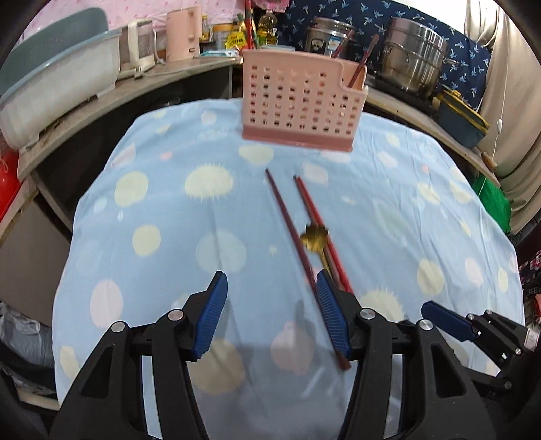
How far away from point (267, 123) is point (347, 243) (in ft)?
0.693

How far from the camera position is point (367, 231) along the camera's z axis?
0.716 feet

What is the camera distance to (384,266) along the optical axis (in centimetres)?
19.2

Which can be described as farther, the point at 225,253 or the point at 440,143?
the point at 440,143

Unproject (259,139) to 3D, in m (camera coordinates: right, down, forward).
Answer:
(-0.019, -0.128, 0.314)

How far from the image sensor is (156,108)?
22.95 inches

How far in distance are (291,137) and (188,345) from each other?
30.7cm

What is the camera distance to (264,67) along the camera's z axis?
0.746ft

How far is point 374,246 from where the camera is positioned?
0.677 ft

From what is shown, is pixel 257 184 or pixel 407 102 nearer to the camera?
pixel 257 184

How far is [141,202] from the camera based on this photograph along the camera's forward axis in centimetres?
21.4

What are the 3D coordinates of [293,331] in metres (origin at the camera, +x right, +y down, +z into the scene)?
(0.018, 0.090, 0.150)

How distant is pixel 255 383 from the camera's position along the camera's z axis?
4.74 inches

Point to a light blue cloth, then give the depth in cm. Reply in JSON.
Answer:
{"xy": [162, 237], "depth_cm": 19.0}

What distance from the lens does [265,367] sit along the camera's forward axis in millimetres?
130

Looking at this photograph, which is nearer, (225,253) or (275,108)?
(225,253)

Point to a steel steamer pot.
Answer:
(414, 57)

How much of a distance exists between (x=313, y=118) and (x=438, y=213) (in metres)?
0.245

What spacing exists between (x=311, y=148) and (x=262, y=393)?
1.028 ft

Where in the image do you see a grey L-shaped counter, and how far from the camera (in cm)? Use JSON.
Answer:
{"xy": [203, 70], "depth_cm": 48.5}
